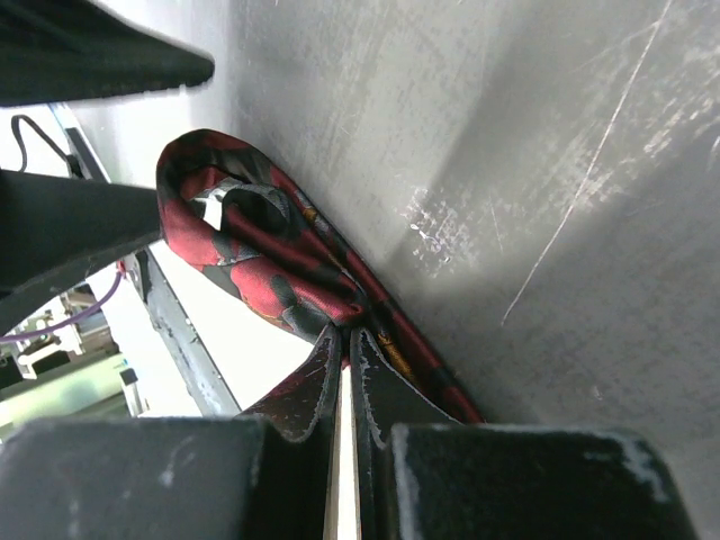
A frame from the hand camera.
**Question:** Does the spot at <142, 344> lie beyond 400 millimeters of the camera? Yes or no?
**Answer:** yes

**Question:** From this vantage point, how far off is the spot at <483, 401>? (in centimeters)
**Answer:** Approximately 12.0 centimeters.

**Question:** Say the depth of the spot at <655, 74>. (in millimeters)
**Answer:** That's 66 millimeters.

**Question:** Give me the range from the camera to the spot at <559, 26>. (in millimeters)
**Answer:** About 73 millimeters.

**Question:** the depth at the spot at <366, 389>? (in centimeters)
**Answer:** The spot at <366, 389> sits about 9.1 centimeters away.

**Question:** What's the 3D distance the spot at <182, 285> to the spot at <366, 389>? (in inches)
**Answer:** About 11.2 inches, straight-line.

